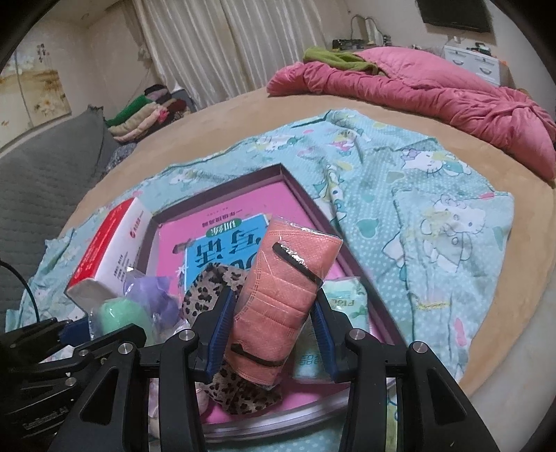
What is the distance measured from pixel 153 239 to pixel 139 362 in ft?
0.856

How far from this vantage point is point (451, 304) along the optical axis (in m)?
0.129

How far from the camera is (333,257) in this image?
108 mm

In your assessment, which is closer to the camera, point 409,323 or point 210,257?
point 409,323

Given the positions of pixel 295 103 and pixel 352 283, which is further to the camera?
pixel 295 103

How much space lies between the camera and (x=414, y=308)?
14.2 cm

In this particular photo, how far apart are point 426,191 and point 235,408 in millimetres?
302

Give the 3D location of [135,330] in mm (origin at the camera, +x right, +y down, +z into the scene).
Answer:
(-89, 59, 108)

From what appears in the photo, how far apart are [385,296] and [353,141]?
0.307 meters

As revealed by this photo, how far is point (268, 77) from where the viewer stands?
87.69 inches

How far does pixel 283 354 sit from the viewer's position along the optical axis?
0.334ft

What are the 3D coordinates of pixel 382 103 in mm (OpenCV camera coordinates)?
(334, -413, 503)

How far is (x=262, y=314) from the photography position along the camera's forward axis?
0.105 m

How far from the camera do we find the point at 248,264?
22.2 cm

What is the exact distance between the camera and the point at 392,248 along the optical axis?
188 millimetres

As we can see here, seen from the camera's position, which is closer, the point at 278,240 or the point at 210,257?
the point at 278,240

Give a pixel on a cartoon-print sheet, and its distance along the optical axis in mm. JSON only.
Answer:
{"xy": [434, 216], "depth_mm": 192}

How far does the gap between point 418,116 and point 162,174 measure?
2.380 feet

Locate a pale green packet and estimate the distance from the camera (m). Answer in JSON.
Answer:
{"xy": [344, 303], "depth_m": 0.139}
